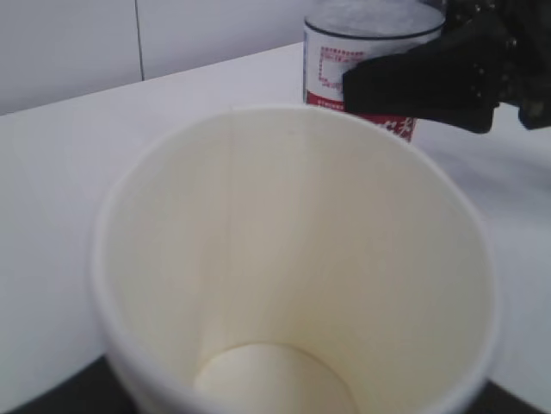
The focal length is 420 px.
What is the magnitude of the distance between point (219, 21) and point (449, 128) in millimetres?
295

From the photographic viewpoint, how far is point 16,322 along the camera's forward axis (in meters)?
0.189

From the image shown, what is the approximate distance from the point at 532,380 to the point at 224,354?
5.45 inches

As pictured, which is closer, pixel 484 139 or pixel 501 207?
pixel 501 207

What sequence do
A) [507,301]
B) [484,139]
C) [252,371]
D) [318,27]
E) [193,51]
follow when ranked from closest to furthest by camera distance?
[252,371], [318,27], [507,301], [484,139], [193,51]

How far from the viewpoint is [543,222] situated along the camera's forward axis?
11.72 inches

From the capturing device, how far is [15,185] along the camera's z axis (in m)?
0.273

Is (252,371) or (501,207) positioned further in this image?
(501,207)

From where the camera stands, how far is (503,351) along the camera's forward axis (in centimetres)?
20.1

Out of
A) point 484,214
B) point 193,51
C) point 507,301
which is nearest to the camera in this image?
point 507,301

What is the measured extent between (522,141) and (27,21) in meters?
0.454

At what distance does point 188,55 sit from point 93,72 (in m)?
0.119

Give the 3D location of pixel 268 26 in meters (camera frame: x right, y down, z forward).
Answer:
(-0.010, -0.230, 0.588)

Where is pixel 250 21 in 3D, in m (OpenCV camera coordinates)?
(-0.033, -0.223, 0.556)

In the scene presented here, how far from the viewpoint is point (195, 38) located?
0.495 m

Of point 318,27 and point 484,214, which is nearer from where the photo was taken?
point 318,27

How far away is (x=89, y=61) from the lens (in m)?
0.407

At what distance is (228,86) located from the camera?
1.491ft

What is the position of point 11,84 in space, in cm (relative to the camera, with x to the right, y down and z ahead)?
(-22.3, -9.2, 36.2)

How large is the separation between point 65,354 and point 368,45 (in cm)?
18.5

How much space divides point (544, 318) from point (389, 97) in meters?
0.141

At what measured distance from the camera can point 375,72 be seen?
19.0 centimetres

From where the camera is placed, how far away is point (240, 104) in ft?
1.371
